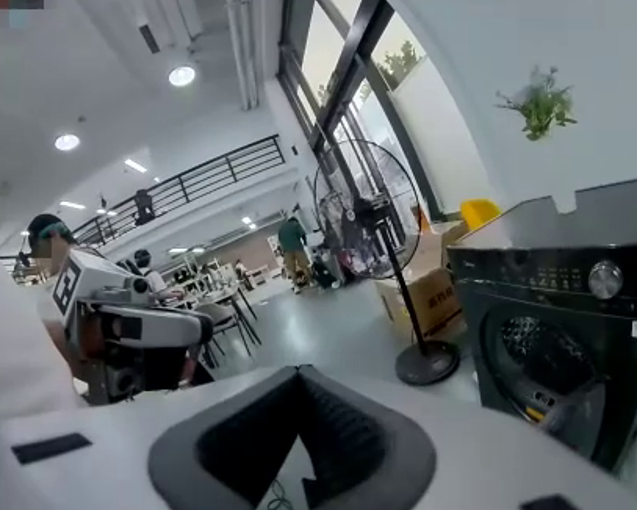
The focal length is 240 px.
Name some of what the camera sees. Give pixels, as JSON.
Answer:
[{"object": "machine", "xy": [575, 316]}, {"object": "open door", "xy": [578, 416]}]

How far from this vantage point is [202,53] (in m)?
3.502

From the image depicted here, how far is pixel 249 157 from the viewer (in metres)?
5.159

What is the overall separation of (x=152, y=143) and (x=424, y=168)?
5.540 meters

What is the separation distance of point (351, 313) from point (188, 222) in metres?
4.217

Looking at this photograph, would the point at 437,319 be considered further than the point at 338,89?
No

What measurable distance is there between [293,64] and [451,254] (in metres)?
4.745

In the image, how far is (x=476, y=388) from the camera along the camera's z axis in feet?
3.411

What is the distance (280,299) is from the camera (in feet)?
15.385

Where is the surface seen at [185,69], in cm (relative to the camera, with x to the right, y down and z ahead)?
(-259.7, -375.4, 357.5)

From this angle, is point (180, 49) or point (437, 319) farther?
point (180, 49)

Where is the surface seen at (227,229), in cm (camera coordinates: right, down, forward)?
(-214.2, -61.4, 532.5)

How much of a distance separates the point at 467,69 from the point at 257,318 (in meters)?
4.192

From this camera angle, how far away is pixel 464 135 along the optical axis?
146.8cm

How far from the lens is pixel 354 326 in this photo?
2.402 metres

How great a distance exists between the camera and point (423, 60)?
1.430 meters

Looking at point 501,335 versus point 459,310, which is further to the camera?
point 459,310

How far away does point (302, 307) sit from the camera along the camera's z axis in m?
3.674
